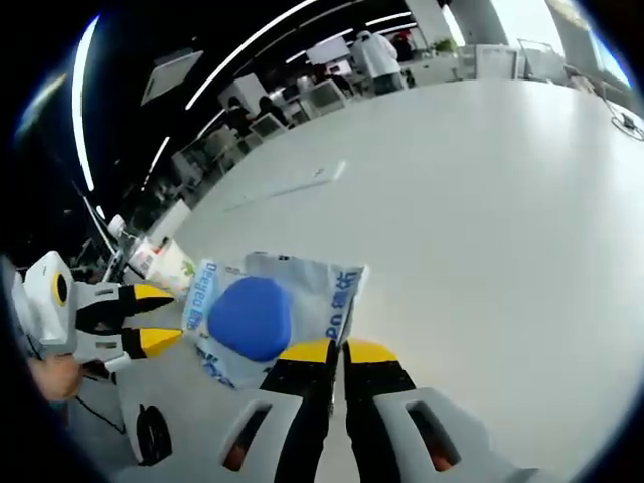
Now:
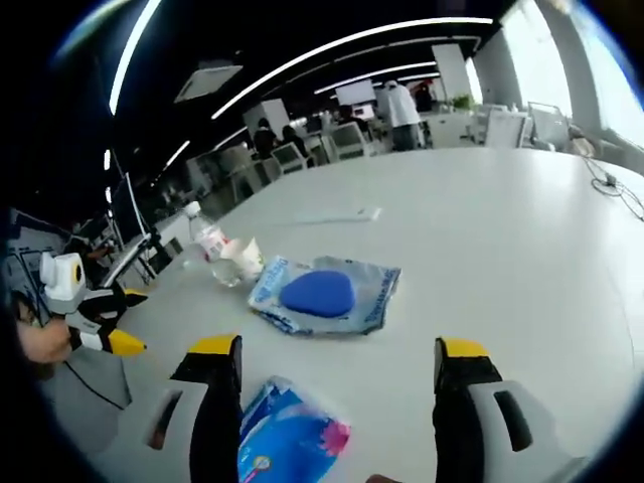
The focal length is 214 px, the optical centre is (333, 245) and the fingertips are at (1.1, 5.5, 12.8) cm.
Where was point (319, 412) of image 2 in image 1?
out of view
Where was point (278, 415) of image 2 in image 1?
out of view
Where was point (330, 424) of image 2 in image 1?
out of view
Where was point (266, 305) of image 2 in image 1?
[196, 335]
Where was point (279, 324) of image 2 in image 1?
[205, 365]
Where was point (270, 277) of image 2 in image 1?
[198, 293]
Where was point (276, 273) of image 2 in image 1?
[204, 285]
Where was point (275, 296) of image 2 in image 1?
[205, 320]
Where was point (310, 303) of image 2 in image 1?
[235, 334]
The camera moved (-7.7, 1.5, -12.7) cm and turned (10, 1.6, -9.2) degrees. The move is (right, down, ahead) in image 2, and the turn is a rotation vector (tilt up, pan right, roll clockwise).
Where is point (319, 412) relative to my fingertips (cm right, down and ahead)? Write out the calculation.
Match in image 1: out of view, so can't triangulate
Depth by eye ≈ 14.1 cm
Right of the camera ≈ -1.2 cm
Down from the camera ≈ 14.2 cm
From the fingertips = (right, down, depth) − fingertips = (-1.2, 14.2, 14.1) − (1.1, 5.5, 12.8) = (-2.3, 8.7, 1.3) cm
Would closing now pinch that exact spot? no
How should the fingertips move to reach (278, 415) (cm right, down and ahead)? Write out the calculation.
Match in image 1: out of view, so can't triangulate
Depth by eye ≈ 13.7 cm
Right of the camera ≈ -4.8 cm
Down from the camera ≈ 14.7 cm
From the fingertips = (right, down, depth) − fingertips = (-4.8, 14.7, 13.7) − (1.1, 5.5, 12.8) = (-5.9, 9.2, 0.9) cm
Would closing now pinch that exact spot? no
